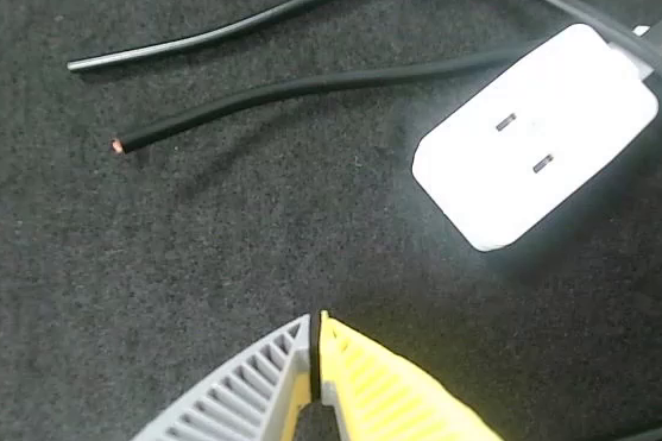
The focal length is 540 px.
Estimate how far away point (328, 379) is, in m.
0.11
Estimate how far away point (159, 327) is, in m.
0.14
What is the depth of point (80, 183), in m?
0.14
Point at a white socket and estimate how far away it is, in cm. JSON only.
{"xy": [534, 139], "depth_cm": 11.6}
